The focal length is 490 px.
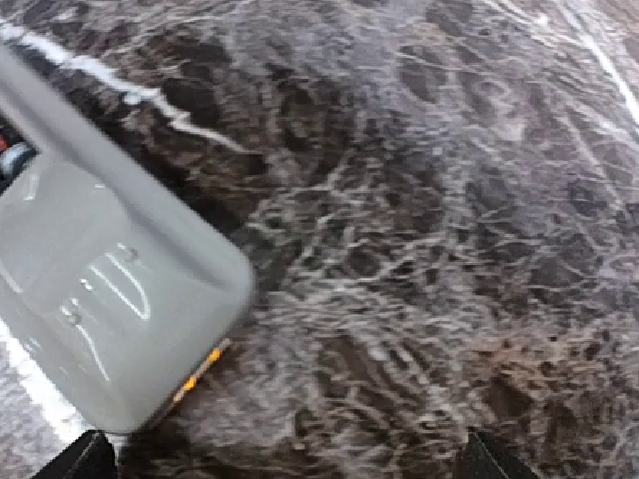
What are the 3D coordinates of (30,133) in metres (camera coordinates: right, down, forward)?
(-0.067, -0.024, 0.100)

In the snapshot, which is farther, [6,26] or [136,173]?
[6,26]

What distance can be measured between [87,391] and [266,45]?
10.3 cm

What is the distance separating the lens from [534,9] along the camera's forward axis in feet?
0.459

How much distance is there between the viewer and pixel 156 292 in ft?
0.311

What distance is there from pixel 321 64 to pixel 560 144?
71mm

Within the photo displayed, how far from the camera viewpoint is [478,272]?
4.50 inches

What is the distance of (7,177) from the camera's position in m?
0.097

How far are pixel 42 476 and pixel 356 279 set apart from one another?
7.8cm

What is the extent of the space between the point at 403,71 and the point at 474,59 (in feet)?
0.074

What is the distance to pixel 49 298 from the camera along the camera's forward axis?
0.092 m

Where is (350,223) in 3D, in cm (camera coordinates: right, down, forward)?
(0.7, -0.4, 11.8)

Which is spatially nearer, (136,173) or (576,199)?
(136,173)

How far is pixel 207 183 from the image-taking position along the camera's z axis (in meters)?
0.120

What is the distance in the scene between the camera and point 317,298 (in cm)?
11.2

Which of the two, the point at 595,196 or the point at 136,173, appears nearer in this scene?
the point at 136,173

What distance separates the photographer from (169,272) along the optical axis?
95mm

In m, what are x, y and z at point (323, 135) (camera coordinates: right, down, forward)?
(0.001, -0.026, 0.124)

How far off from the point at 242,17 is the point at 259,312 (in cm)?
8.7

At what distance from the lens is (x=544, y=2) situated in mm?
141
